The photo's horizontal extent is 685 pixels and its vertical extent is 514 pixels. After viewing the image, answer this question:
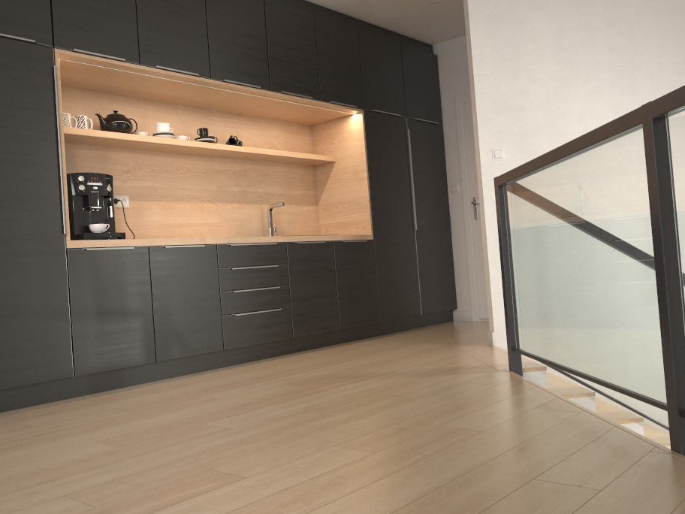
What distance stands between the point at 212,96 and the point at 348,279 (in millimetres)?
1724

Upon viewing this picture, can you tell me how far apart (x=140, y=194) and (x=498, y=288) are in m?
2.52

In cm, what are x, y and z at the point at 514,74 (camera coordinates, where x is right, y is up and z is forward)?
(115, 122, 443)

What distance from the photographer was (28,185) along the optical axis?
11.4 ft

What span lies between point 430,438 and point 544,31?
324cm

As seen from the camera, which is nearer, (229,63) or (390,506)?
(390,506)

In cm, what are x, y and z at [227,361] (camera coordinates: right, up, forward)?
(-76, -69, 440)

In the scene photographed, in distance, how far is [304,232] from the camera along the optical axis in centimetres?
578

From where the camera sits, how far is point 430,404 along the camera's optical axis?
277 cm

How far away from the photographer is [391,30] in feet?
19.7

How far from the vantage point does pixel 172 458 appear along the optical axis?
2235mm

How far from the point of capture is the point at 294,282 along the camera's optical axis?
4.84 metres

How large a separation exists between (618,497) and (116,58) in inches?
137

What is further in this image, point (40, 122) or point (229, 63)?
point (229, 63)

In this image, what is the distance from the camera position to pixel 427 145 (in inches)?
245

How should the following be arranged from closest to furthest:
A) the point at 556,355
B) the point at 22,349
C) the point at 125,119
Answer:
the point at 556,355, the point at 22,349, the point at 125,119

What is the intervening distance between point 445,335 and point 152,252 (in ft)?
7.92

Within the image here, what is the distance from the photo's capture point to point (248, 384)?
11.9 ft

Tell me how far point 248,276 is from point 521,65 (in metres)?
2.32

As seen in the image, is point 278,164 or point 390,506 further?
point 278,164

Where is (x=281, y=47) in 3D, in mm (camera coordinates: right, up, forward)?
(-451, 1541, 4888)

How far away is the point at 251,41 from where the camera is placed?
4672mm

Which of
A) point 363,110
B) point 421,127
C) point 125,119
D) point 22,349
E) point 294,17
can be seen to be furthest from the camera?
point 421,127
